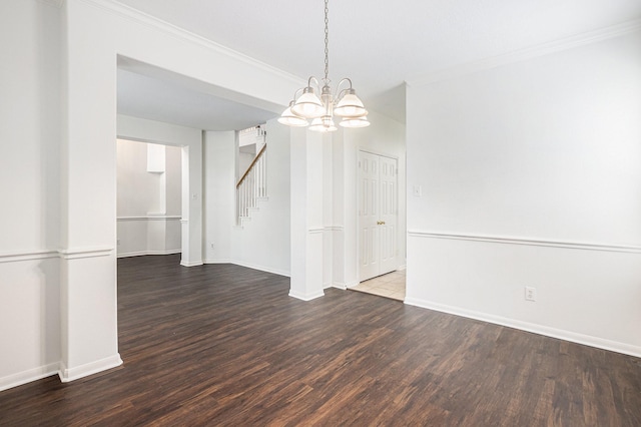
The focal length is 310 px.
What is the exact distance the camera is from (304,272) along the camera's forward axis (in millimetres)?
3934

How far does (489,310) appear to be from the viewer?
3.19m

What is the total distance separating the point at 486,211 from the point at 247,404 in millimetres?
2770

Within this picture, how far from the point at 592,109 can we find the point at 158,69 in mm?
3667

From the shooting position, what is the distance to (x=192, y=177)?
6.09m

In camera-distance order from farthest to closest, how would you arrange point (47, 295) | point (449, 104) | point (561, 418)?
point (449, 104), point (47, 295), point (561, 418)

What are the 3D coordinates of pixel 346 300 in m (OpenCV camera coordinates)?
(0.32, 1.08, 3.91)

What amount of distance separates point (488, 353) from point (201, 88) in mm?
3422

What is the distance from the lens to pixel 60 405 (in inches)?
72.7

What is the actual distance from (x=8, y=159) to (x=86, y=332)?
125 centimetres

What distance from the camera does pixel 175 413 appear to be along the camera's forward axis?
177 centimetres

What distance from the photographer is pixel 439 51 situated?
2.98 meters

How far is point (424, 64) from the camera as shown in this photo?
325 centimetres

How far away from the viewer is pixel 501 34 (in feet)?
8.75

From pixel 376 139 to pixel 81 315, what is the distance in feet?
13.7

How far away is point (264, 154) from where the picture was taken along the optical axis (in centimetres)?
560

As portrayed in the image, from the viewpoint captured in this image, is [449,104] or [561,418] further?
[449,104]

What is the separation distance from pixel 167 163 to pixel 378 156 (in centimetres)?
533

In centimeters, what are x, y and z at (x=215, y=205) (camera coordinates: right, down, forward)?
(-212, -15, 631)

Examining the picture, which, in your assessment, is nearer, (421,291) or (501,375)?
(501,375)

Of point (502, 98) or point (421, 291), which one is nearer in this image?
point (502, 98)

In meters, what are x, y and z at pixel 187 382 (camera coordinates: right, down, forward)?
(-0.89, 1.13, 2.10)

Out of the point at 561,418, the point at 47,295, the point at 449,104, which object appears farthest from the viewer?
the point at 449,104
